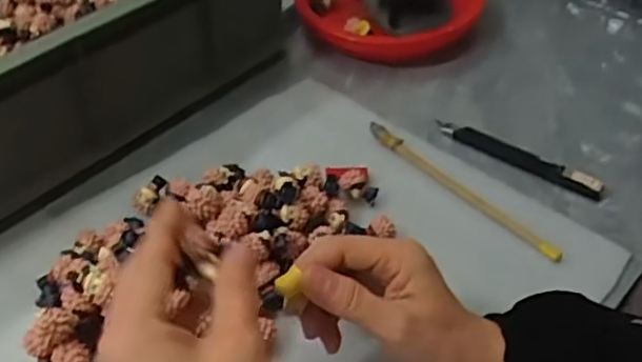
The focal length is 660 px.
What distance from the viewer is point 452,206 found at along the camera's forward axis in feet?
1.626

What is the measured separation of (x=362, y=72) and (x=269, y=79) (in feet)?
0.290

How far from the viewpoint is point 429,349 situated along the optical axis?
0.336 m

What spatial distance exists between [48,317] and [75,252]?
0.082 meters

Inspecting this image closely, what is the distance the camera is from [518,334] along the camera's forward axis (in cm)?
38.8

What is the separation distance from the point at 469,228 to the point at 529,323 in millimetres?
110

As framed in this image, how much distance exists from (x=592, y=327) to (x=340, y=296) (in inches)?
6.28

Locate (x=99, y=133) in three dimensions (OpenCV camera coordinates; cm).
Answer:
(-17.3, -3.7, 51.7)

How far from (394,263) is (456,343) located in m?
0.052

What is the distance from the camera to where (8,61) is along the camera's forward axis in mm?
425

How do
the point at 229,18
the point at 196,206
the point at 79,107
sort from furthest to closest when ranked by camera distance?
the point at 229,18 > the point at 79,107 > the point at 196,206

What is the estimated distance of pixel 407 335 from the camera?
329 millimetres

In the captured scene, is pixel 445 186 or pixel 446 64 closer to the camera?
pixel 445 186

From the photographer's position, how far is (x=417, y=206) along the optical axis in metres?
0.497

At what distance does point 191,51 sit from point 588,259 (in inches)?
13.54

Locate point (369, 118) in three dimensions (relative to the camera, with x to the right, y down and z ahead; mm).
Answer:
(41, -53, 559)

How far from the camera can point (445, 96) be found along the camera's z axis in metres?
0.586

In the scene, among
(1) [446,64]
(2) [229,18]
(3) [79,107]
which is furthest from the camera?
(1) [446,64]

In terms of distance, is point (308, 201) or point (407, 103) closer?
point (308, 201)

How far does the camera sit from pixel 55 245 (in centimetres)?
47.6

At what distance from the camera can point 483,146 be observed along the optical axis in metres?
0.544

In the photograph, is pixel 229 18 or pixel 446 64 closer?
pixel 229 18

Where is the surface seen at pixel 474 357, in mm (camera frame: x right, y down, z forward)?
(80, 92, 346)
